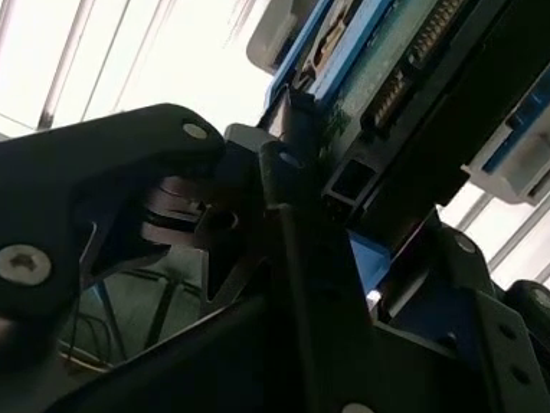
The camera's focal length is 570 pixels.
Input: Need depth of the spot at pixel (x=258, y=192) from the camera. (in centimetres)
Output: 10.7 centimetres
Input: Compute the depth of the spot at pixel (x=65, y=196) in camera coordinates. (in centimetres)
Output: 8.2 centimetres
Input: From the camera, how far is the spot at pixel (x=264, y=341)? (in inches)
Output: 3.1 inches
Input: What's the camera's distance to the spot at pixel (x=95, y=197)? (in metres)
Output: 0.090 metres
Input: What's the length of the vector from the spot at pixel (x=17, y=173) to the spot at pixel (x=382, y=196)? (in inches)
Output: 2.7 inches
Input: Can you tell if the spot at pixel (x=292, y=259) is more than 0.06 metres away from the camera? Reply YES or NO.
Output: YES
